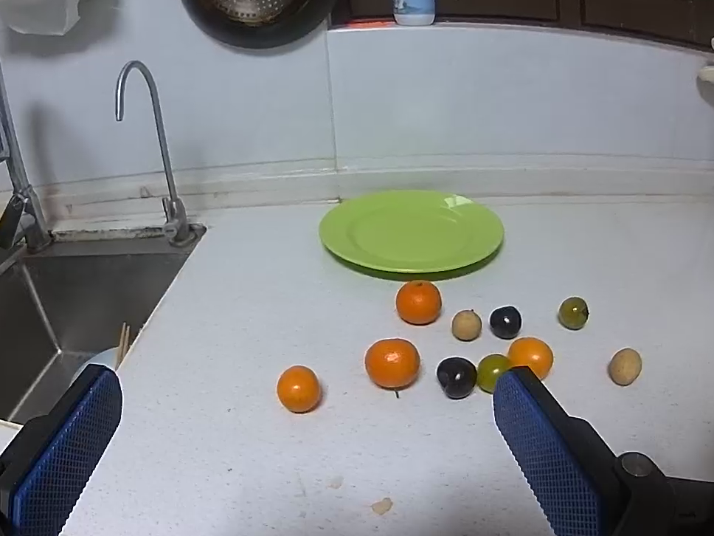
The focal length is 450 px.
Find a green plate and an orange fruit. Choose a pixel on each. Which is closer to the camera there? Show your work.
Green plate: pixel (405, 233), depth ≈ 53.3 cm
Orange fruit: pixel (392, 359), depth ≈ 30.4 cm
Compare the depths: 30.4 < 53.3
Answer: orange fruit
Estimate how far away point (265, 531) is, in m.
0.221
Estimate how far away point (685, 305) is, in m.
0.343
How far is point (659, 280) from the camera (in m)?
0.388
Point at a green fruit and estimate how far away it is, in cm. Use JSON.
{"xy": [490, 366], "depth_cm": 29.8}
